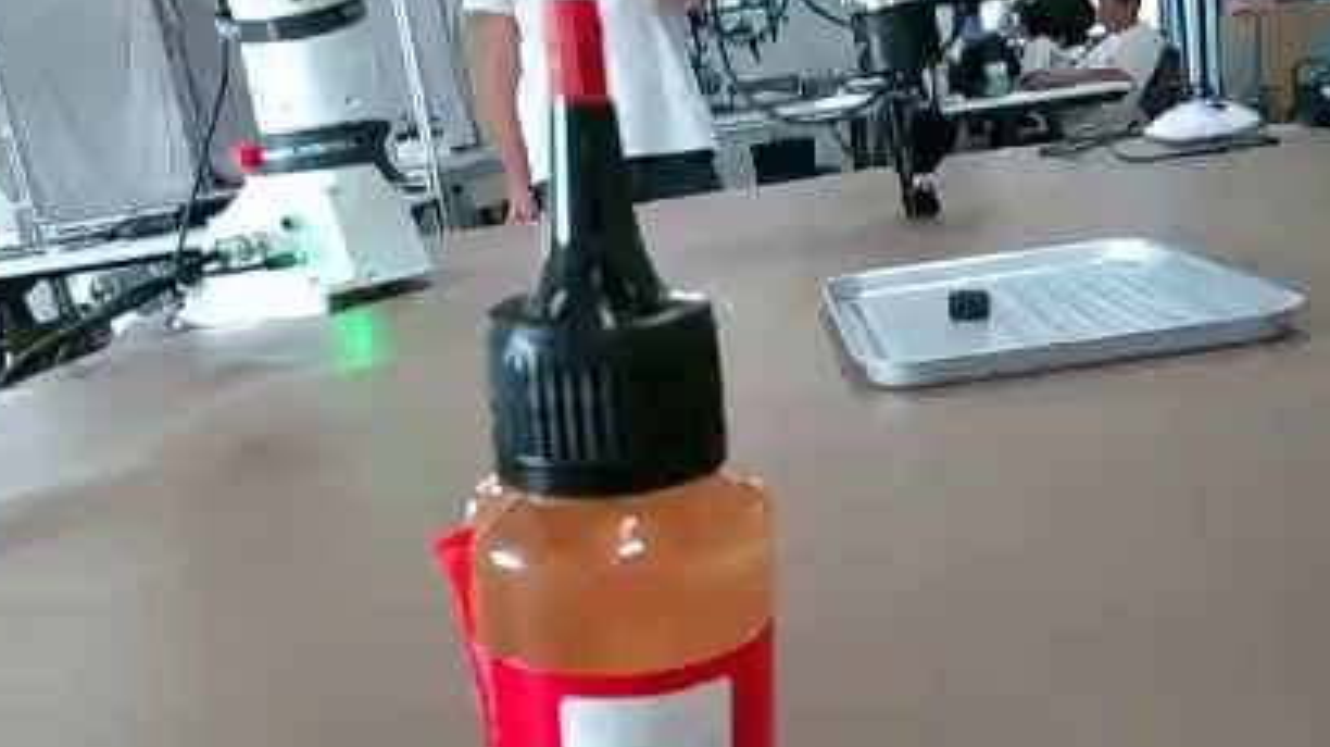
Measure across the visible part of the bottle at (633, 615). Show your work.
Physical size ≈ 2.9 cm
Edge pixels: (468, 618), (771, 614)
Size in pixels = √((771 − 468)² + (618 − 614)²) = 303 px
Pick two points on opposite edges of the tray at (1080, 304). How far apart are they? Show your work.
Physical size ≈ 20.3 cm
Edge pixels: (839, 336), (1263, 280)
Size in pixels = √((1263 − 839)² + (336 − 280)²) = 428 px
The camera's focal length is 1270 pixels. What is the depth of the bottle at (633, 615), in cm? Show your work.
Distance = focal length × physical size ÷ size in pixels = 1270 × 2.9 ÷ 303 = 12.2 cm
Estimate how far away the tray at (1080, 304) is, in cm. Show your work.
Distance = focal length × physical size ÷ size in pixels = 1270 × 20.3 ÷ 428 = 60.2 cm
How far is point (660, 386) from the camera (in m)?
0.112
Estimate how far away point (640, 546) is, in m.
0.113
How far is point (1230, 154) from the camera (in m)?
1.289
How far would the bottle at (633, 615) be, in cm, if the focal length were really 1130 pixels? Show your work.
Distance = focal length × physical size ÷ size in pixels = 1130 × 2.9 ÷ 303 = 10.8 cm
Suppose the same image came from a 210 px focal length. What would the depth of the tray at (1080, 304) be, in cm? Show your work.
Distance = focal length × physical size ÷ size in pixels = 210 × 20.3 ÷ 428 = 10.0 cm
